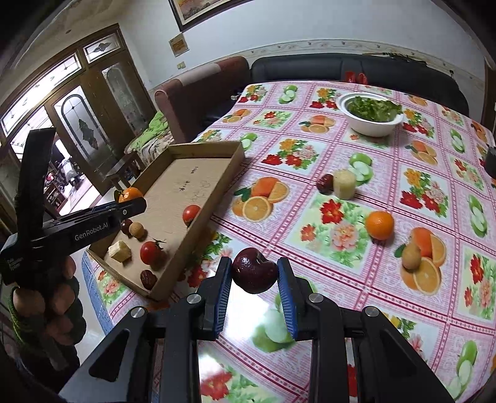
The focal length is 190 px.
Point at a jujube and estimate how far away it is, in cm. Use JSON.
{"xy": [324, 183], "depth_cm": 25.3}
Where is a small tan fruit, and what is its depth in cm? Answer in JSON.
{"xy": [410, 256], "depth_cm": 14.8}
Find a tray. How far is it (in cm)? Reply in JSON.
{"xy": [186, 186], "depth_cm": 34.3}
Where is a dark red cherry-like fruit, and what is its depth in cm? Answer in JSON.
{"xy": [254, 273], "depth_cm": 10.9}
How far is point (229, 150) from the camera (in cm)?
36.1
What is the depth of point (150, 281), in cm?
21.1
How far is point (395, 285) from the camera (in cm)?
15.3
